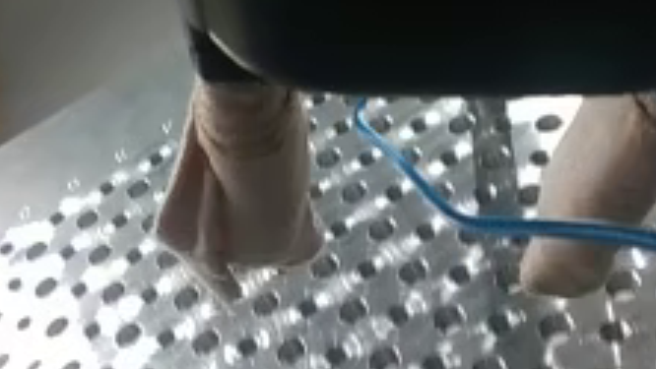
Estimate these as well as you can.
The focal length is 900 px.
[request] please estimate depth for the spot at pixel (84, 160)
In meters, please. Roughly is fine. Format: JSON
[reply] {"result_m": 0.34}
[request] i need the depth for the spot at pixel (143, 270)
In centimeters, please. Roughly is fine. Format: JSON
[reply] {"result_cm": 29}
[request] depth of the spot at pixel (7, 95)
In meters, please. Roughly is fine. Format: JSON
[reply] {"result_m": 1.80}
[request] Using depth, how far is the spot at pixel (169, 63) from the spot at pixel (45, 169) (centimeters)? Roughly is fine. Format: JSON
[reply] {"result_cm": 6}
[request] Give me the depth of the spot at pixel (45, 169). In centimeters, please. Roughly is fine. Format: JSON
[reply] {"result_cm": 35}
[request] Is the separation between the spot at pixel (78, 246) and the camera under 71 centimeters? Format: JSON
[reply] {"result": true}
